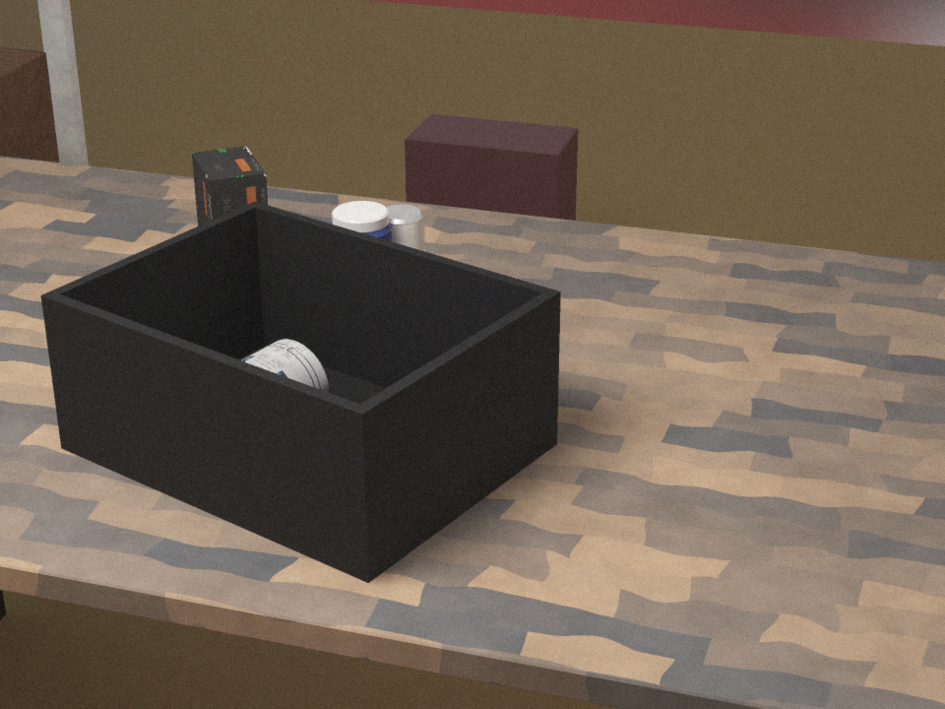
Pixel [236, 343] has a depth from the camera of 1.82 meters.
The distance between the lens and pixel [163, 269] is 1.69 meters.
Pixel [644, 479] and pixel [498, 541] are 0.18 meters apart.
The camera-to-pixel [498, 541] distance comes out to 1.51 meters.
